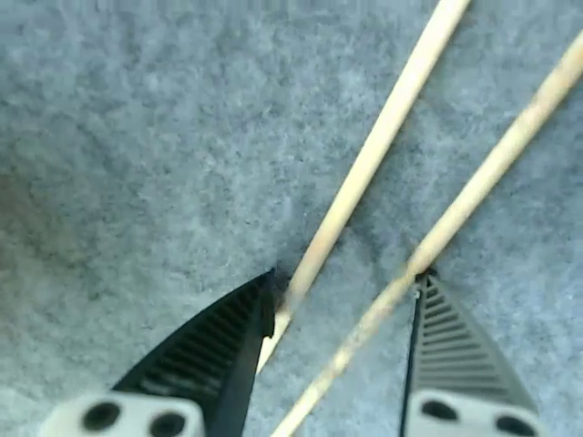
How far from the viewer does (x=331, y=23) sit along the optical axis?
9.2 cm

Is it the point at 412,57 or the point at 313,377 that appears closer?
the point at 412,57

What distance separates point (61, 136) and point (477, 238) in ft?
0.373

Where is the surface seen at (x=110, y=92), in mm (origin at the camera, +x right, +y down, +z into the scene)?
(-43, -30, 99)

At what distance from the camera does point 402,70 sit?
96 millimetres

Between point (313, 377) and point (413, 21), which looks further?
point (313, 377)

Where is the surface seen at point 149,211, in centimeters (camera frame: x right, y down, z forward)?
(-3.9, -0.2, 11.3)

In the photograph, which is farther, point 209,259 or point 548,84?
point 209,259

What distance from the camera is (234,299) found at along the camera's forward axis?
0.358 ft

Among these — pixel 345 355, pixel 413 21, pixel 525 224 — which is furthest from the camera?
pixel 345 355

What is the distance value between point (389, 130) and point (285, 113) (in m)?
0.026

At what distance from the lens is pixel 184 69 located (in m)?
0.097

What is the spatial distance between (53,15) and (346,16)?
66mm

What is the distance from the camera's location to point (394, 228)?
11.4 centimetres

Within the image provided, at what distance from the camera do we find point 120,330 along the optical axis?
0.429 feet

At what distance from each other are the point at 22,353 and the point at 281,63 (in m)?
0.125

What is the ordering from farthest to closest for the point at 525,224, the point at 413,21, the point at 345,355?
the point at 345,355 > the point at 525,224 > the point at 413,21

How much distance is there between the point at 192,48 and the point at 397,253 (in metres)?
0.076

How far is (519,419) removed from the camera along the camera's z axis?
71 mm

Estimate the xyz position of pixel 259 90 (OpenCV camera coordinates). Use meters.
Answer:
(-0.008, -0.031, 0.099)

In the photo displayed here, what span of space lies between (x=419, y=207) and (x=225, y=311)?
0.059 metres

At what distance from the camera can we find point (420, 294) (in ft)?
0.378

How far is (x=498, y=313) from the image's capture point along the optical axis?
0.413ft
